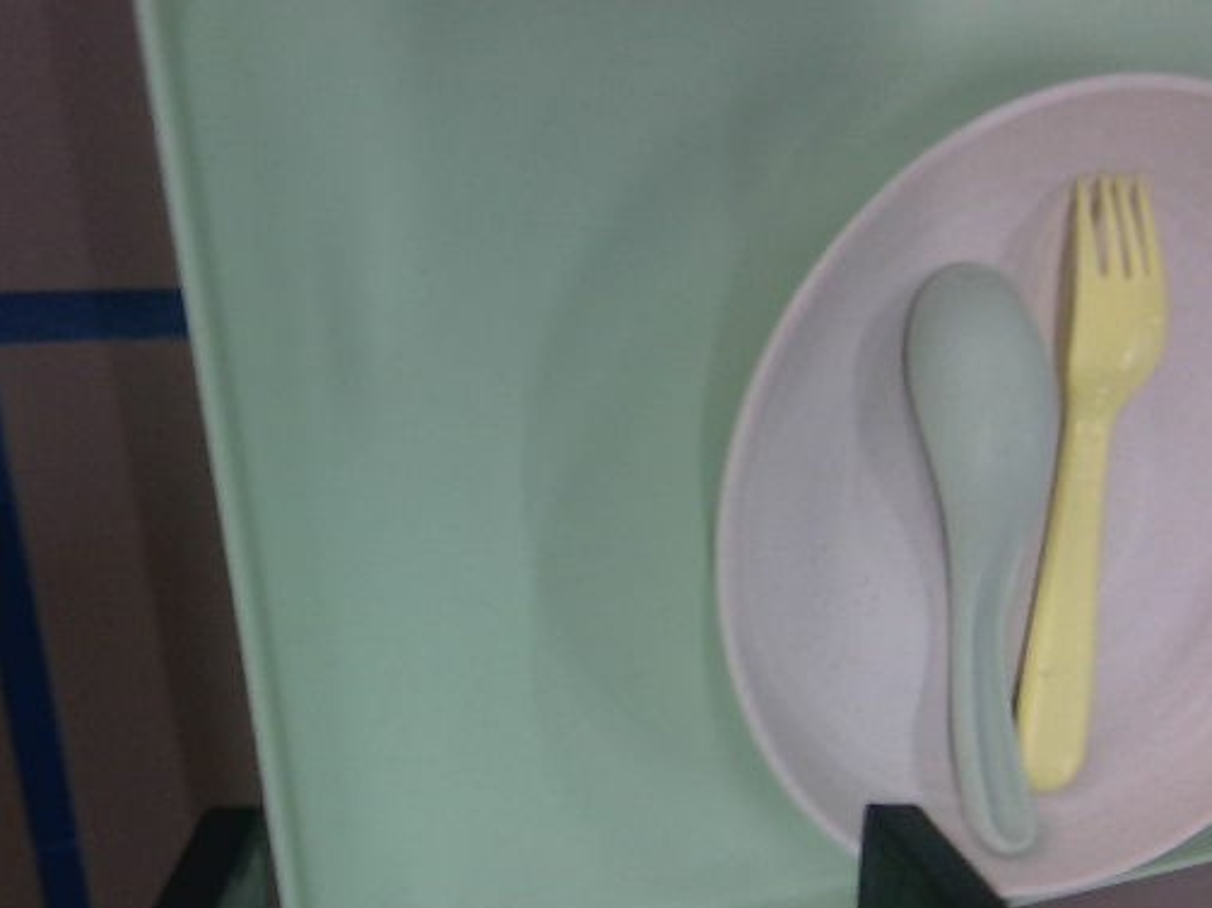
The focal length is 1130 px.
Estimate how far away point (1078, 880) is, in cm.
30.8
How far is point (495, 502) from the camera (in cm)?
25.4
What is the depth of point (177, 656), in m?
0.246
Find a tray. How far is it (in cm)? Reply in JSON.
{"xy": [461, 482], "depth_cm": 25.1}
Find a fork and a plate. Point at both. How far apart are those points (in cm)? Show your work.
Fork: at (1090, 482), depth ~ 28.3 cm
Plate: at (820, 627), depth ~ 27.9 cm
Offset in the image plane ~ 7.8 cm
Depth offset = 28.3 - 27.9 = 0.4 cm
Total distance = sqrt(offset in the image plane**2 + depth offset**2) = sqrt(7.8**2 + 0.4**2) = 7.8 cm
